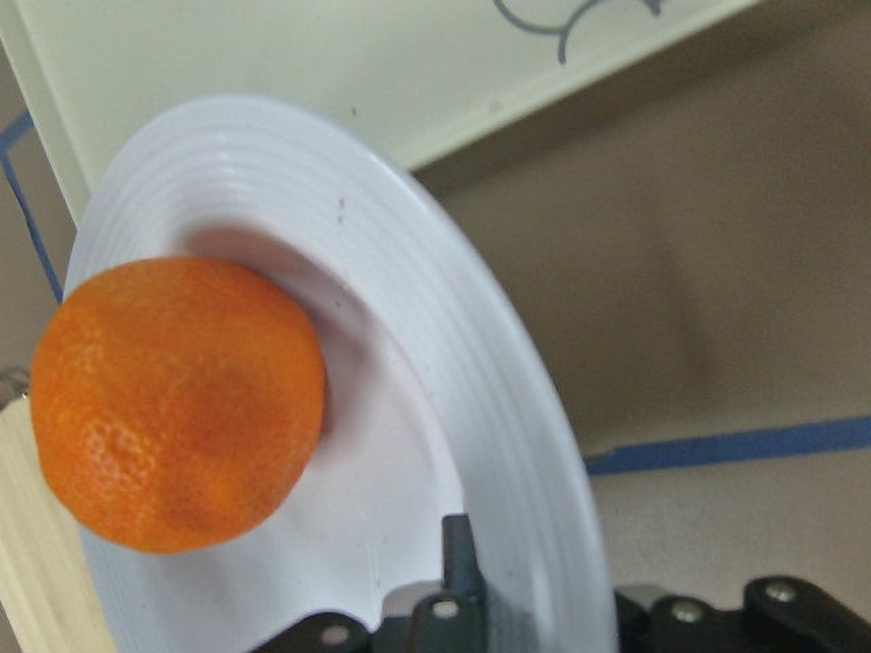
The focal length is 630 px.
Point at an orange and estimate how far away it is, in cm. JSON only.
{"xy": [177, 374], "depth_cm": 13.2}
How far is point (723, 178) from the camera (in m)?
0.185
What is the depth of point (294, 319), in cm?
15.4
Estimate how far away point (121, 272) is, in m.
0.149
